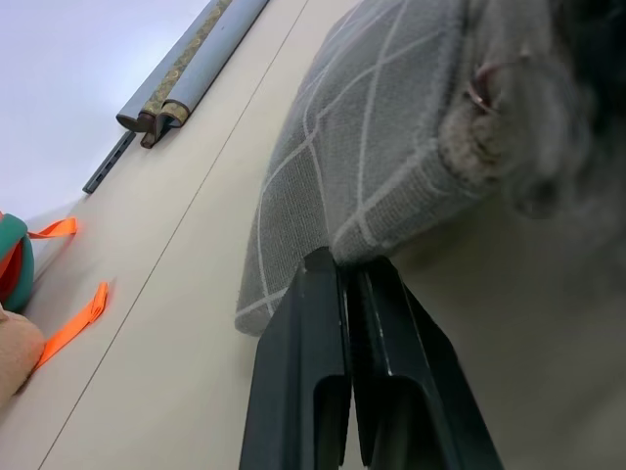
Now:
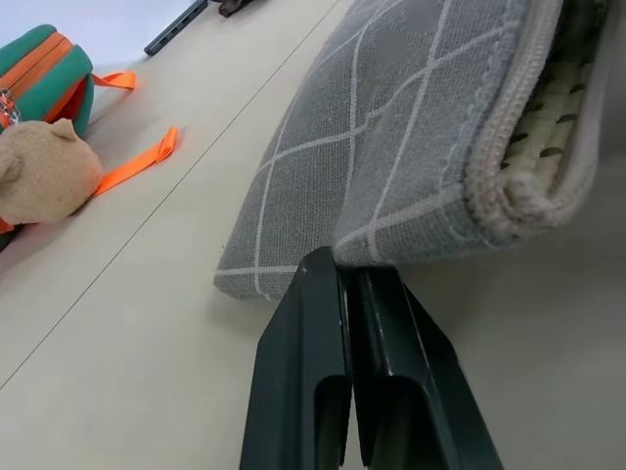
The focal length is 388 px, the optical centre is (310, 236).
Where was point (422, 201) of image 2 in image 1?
moved
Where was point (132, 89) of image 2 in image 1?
[74, 234]
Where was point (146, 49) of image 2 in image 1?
[84, 189]
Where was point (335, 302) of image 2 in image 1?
on the gripper
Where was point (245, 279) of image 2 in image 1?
moved
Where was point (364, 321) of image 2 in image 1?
on the gripper
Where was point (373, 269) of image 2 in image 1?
on the gripper
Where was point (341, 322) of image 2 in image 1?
on the gripper
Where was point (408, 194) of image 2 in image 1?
moved
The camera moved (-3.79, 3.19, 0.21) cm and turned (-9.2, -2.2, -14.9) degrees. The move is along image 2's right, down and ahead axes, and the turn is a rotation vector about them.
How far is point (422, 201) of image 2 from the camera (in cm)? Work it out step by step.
Same point in image 1: it moved, so can't triangulate
Depth by eye: about 6.1 cm
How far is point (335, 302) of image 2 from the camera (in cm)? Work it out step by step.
Same point in image 1: it moves with the camera, so can't triangulate
Depth by eye: about 6.6 cm
